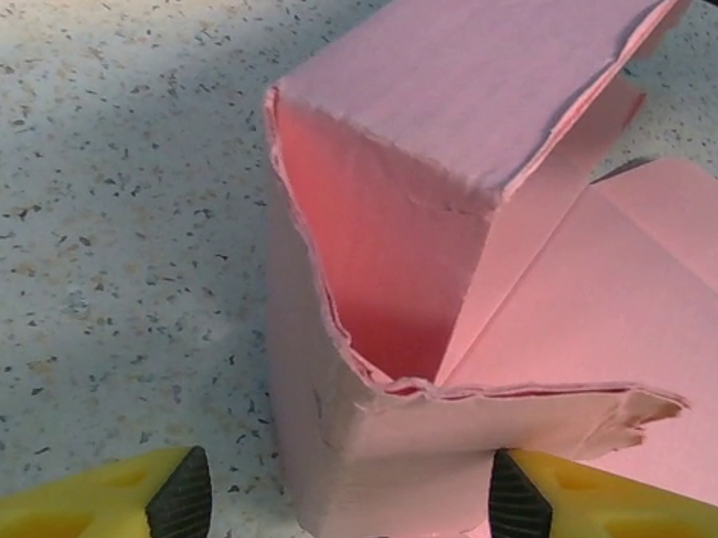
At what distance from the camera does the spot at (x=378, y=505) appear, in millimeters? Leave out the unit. 114
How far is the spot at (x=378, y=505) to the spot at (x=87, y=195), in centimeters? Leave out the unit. 12.3
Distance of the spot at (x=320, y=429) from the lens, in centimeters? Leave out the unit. 9.0
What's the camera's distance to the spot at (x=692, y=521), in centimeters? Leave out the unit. 6.9
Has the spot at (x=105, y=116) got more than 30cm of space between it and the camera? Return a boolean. false
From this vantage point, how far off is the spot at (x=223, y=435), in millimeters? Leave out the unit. 158
